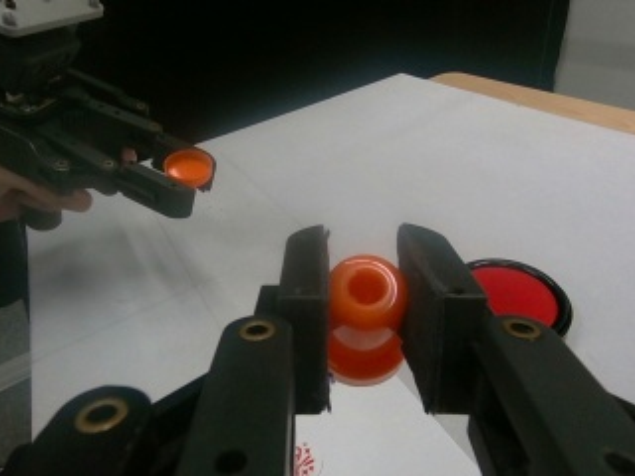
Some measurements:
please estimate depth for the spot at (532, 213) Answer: Roughly 311 millimeters
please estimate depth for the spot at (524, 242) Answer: Roughly 287 millimeters
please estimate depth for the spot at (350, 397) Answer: Roughly 215 millimeters
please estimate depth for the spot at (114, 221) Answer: Roughly 391 millimeters
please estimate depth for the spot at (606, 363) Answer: Roughly 207 millimeters
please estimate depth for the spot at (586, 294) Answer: Roughly 243 millimeters
